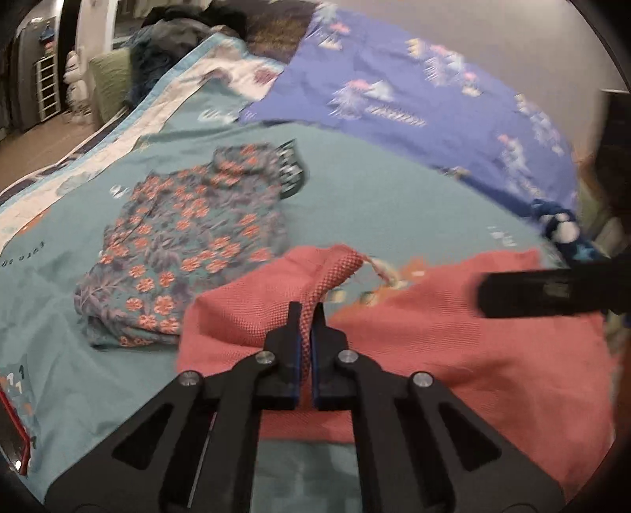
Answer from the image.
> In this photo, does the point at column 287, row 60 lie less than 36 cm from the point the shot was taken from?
Nope
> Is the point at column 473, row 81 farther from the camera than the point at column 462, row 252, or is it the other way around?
point at column 473, row 81
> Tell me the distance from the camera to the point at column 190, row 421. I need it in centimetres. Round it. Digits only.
5
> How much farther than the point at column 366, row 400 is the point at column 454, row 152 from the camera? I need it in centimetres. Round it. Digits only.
45
